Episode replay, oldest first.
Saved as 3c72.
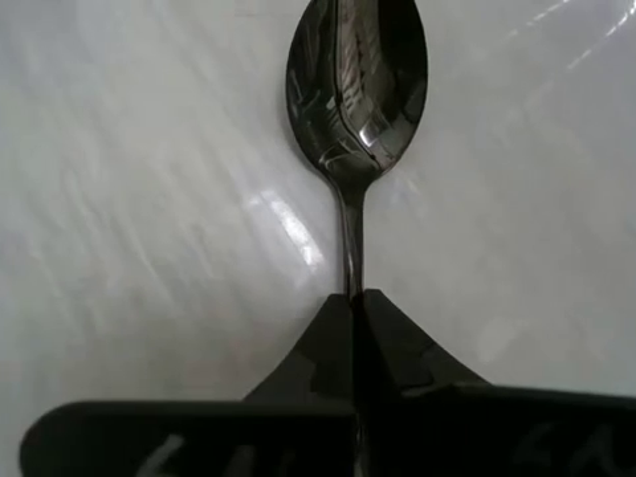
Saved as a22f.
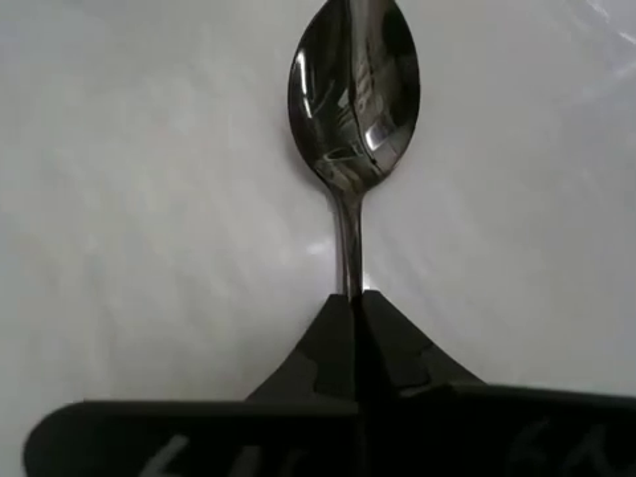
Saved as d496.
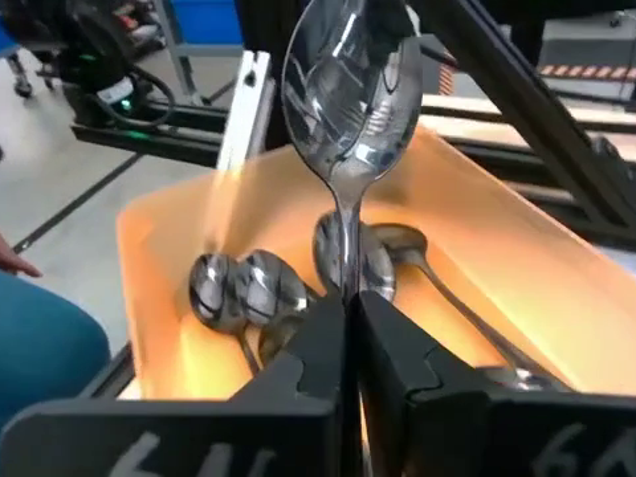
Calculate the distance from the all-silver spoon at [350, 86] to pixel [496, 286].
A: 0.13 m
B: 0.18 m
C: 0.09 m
B
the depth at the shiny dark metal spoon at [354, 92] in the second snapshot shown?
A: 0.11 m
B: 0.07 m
A
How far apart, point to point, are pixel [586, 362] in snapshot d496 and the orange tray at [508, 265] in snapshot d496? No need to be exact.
0.06 m
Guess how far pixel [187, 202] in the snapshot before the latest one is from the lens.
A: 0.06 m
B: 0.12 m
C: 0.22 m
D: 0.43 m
B
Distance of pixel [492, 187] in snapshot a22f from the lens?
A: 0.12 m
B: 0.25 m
A
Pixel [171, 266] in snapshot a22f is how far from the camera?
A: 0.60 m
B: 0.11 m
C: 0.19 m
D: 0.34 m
B
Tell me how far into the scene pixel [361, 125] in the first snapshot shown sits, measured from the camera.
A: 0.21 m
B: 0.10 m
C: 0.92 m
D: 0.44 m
B
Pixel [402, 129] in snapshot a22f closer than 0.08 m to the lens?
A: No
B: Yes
A
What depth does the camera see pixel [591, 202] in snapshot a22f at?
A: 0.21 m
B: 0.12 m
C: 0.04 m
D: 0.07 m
B
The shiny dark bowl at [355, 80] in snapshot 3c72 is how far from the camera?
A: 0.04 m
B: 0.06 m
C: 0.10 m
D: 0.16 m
C
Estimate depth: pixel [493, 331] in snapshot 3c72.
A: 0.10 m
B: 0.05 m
A
